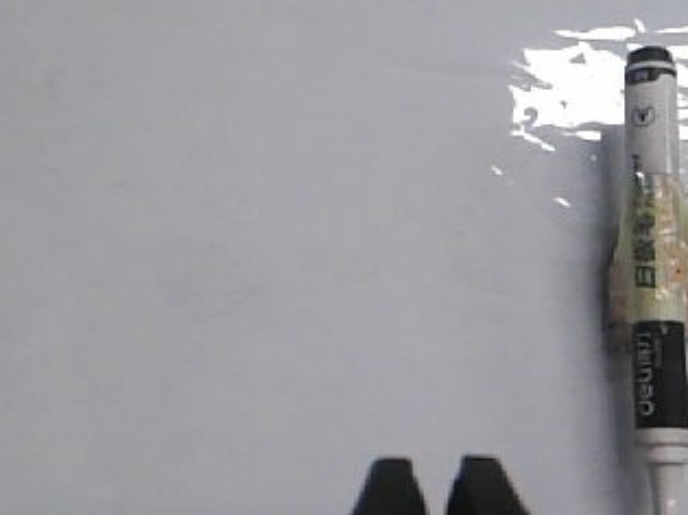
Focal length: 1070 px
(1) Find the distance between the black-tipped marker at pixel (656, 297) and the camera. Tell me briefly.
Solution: The camera is separated from the black-tipped marker at pixel (656, 297) by 11.0 in.
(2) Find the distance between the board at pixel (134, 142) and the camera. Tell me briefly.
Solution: The camera is separated from the board at pixel (134, 142) by 13.1 in.
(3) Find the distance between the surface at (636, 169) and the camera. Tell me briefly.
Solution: The camera is separated from the surface at (636, 169) by 11.5 in.
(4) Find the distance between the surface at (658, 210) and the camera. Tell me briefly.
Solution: The camera is separated from the surface at (658, 210) by 11.2 in.
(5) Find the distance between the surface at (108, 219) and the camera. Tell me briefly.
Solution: The camera is separated from the surface at (108, 219) by 12.8 in.
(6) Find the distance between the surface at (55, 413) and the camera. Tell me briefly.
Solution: The camera is separated from the surface at (55, 413) by 12.0 in.
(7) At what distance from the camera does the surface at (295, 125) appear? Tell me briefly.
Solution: The camera sees the surface at (295, 125) at a depth of 13.0 in.
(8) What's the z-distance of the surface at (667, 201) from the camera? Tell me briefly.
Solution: From the viewpoint of this photo, the surface at (667, 201) is 11.3 in away.
